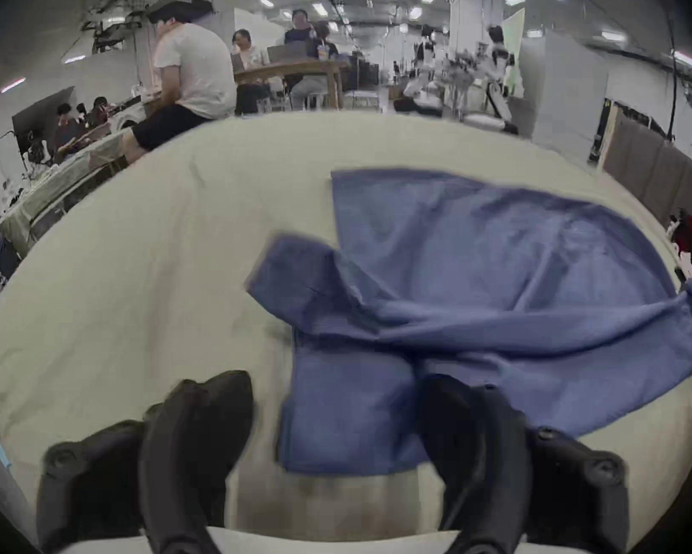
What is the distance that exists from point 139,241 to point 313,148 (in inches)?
12.94

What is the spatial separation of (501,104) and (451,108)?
1.030 m

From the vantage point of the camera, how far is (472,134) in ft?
1.972

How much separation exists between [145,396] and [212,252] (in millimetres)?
133

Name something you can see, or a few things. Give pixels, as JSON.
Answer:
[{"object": "shirt", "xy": [500, 262]}]

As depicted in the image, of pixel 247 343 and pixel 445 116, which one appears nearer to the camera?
pixel 247 343

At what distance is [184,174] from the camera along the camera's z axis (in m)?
0.355

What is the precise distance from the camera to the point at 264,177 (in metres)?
0.311

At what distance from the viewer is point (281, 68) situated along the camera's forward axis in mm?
1181

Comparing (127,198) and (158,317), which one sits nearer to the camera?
(158,317)

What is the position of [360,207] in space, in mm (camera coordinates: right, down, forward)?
(15, -67, 229)

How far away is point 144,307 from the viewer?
14.9 centimetres

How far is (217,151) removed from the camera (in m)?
0.447

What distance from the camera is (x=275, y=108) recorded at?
2.248m

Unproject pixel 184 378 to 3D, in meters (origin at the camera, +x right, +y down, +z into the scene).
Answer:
(-0.095, 0.061, 0.115)

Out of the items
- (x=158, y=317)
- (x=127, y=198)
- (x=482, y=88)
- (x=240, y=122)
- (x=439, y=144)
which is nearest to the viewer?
(x=158, y=317)

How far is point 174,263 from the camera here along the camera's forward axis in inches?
7.28

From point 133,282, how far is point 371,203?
0.801 ft
